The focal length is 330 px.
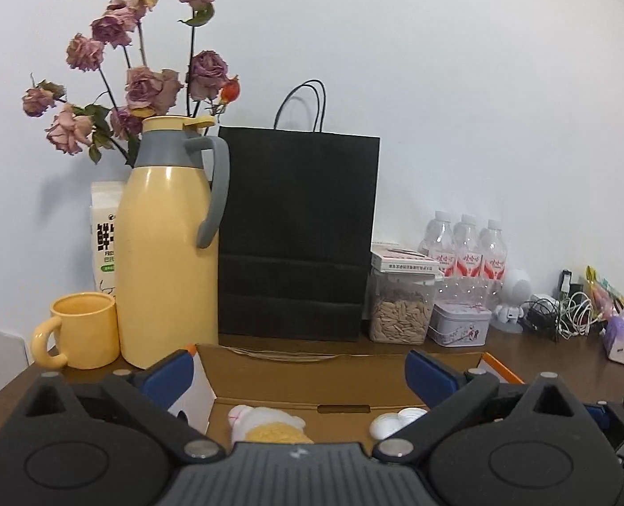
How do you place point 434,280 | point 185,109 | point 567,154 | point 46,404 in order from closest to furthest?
point 46,404, point 185,109, point 434,280, point 567,154

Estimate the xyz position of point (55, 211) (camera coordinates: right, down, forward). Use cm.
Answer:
(-55.6, -9.9, 56.2)

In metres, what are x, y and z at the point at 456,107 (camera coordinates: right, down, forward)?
(0.297, -0.300, 0.589)

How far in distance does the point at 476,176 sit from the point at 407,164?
15.8cm

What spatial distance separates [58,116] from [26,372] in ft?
1.12

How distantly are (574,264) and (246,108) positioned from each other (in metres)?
0.86

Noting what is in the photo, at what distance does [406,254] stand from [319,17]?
1.611ft

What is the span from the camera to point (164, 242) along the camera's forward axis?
0.34 m

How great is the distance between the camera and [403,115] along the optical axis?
0.59 metres

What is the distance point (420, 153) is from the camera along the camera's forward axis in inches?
23.64

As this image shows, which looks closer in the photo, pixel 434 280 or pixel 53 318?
pixel 53 318

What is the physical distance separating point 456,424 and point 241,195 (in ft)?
1.53

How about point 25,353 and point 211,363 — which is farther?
point 25,353

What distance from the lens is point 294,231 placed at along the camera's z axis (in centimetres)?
50.0

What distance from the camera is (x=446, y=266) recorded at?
0.59 meters

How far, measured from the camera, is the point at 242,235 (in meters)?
0.50

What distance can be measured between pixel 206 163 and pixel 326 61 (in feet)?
0.98

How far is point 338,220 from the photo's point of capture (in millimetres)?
497

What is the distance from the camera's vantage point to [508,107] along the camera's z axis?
0.59 meters

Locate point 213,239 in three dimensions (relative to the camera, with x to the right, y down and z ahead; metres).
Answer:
(-0.119, -0.017, 0.391)

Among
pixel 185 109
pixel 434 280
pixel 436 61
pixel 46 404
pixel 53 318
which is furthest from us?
pixel 436 61

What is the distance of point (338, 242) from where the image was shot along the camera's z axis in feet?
1.65

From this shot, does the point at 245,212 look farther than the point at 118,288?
Yes
